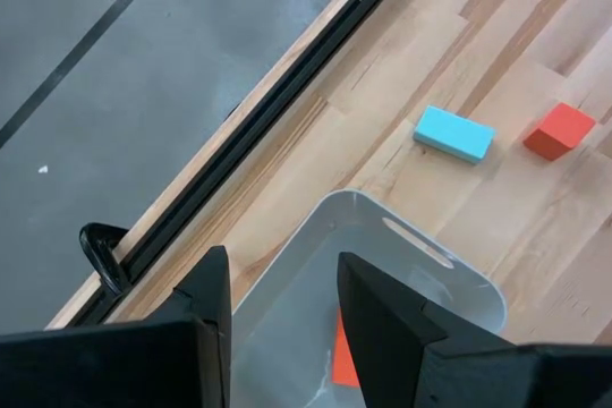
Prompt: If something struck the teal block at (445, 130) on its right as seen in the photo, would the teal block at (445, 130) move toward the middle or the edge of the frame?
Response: the middle

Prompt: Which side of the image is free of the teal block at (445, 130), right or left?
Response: left

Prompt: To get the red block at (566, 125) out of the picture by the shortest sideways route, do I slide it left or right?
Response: right

